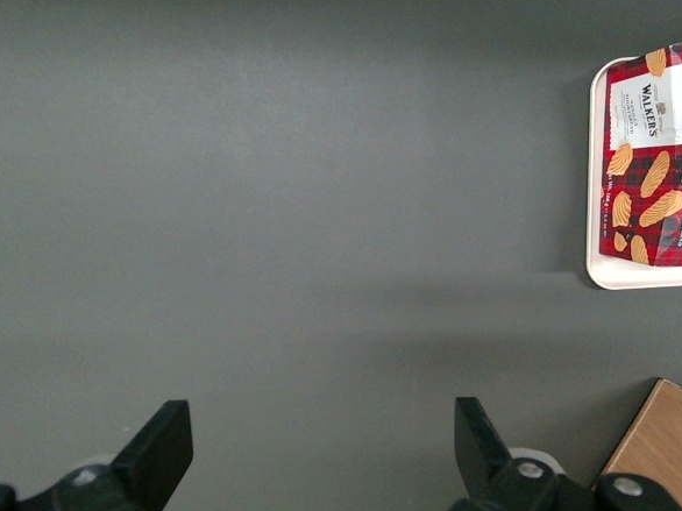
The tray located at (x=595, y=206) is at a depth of 527 millimetres.
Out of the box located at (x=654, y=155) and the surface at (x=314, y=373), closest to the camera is the box located at (x=654, y=155).
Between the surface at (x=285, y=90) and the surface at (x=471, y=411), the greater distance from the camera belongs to the surface at (x=285, y=90).
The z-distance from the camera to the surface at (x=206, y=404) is 587 millimetres.
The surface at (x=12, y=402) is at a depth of 597 millimetres.
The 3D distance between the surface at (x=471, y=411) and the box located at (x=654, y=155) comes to 444 millimetres.
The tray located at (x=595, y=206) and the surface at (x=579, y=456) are 327 millimetres apart.
